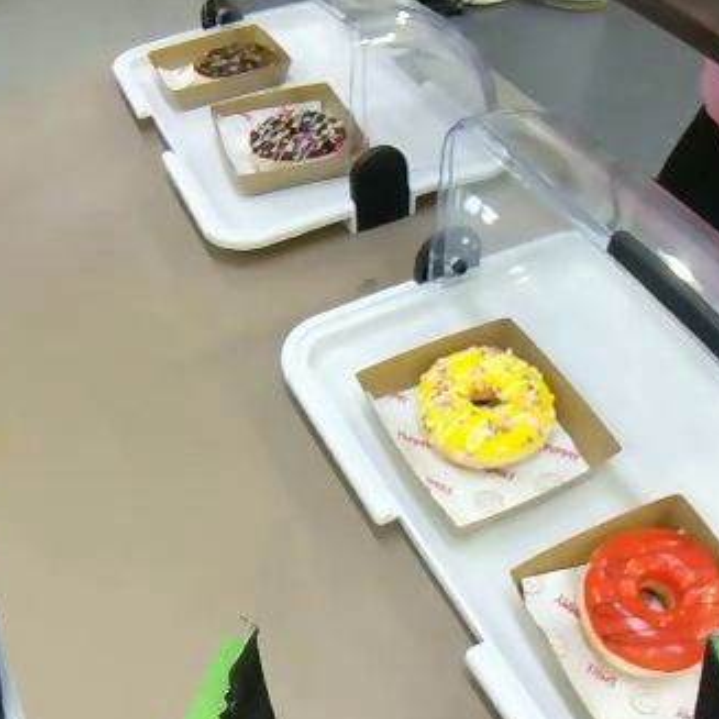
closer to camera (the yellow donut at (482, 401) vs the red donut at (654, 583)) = red donut
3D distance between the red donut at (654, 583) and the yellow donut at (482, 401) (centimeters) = 17
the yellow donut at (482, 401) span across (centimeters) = 9
